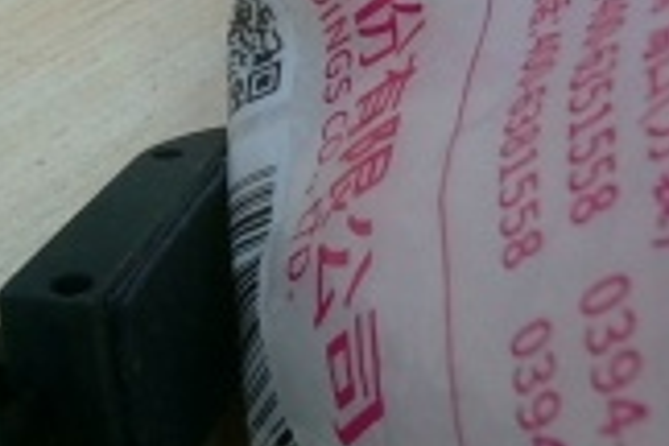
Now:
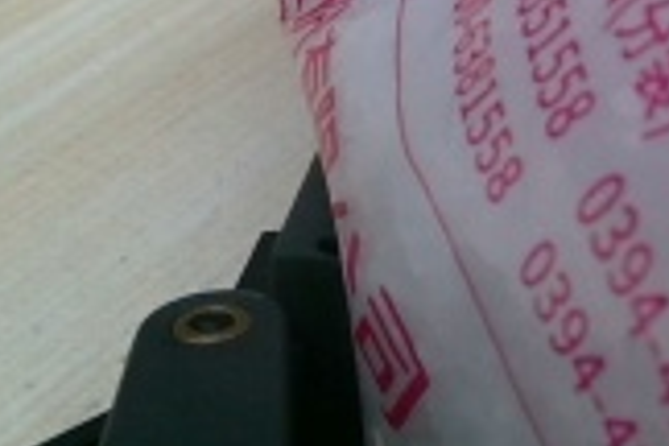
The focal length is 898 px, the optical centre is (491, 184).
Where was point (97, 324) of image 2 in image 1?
[6, 231]
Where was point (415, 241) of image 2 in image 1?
moved
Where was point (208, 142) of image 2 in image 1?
[143, 42]
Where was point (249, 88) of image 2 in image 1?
out of view
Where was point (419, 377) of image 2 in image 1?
moved
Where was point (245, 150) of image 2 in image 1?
[184, 55]
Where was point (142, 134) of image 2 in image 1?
[68, 25]
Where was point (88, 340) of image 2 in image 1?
out of view
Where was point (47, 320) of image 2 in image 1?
out of view
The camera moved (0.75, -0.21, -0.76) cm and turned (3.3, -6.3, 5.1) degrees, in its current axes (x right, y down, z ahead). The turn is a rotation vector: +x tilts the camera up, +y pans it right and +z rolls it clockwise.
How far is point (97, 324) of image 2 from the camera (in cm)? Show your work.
In image 1: (6, 231)
Lens distortion: small
With the camera's turn undone = (6, 231) rotated by (-3.3, 6.3, -5.1) degrees = (132, 316)
Shift in x = 132 - 97 = 35 px
Pixels from centre = 132 - 491 = -359 px
Depth = (focal length * move right - pixels from centre * move ahead) / shift = (898 * 0.75 - (-359) * (-0.76)) / 35 = (673.5 - 272.84) / 35 = 400.66 / 35 = 11.4 cm
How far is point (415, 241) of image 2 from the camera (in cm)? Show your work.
In image 1: it moved, so can't triangulate
Depth by eye: about 7.3 cm
